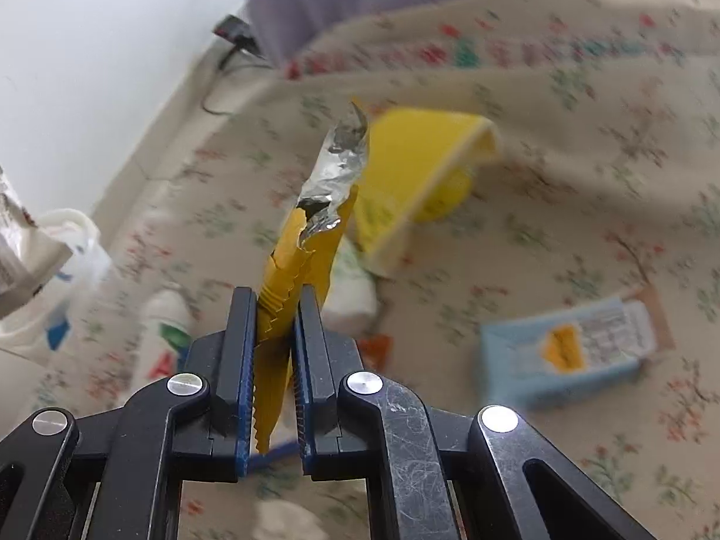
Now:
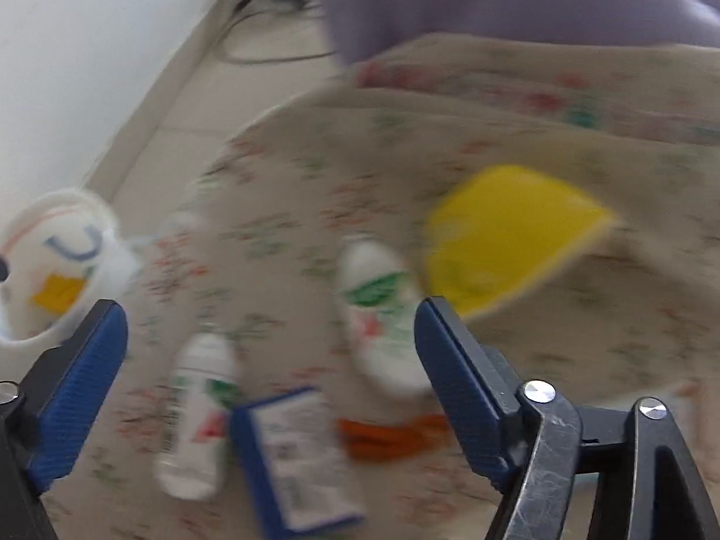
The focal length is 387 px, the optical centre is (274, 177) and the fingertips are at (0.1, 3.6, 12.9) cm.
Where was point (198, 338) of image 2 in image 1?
[156, 294]
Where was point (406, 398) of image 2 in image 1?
[340, 325]
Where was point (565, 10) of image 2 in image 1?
out of view
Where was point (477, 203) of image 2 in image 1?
[375, 142]
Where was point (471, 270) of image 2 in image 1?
[378, 201]
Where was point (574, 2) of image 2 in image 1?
out of view
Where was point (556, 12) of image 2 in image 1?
out of view
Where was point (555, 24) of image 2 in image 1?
out of view
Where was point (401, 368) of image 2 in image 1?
[333, 301]
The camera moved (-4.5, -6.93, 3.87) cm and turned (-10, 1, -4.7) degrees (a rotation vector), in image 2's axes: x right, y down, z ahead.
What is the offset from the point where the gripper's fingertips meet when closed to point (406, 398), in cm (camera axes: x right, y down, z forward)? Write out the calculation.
Match in image 1: (340, 325)
Lens distortion: too large to triangulate
Depth by eye ≈ 19.8 cm
Right of the camera ≈ 8.0 cm
Down from the camera ≈ 13.4 cm
Offset = (right, down, depth) − fingertips = (8.0, 13.4, 19.8) − (0.1, 3.6, 12.9) = (7.9, 9.8, 6.9) cm
Is that point where the fingertips would close? no
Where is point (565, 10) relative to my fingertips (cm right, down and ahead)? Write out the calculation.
Match in image 1: out of view, so can't triangulate
Depth by eye ≈ 16.1 cm
Right of the camera ≈ 16.7 cm
Down from the camera ≈ -9.6 cm
Offset = (right, down, depth) − fingertips = (16.7, -9.6, 16.1) − (0.1, 3.6, 12.9) = (16.6, -13.2, 3.2) cm
Is that point where the fingertips would close? no
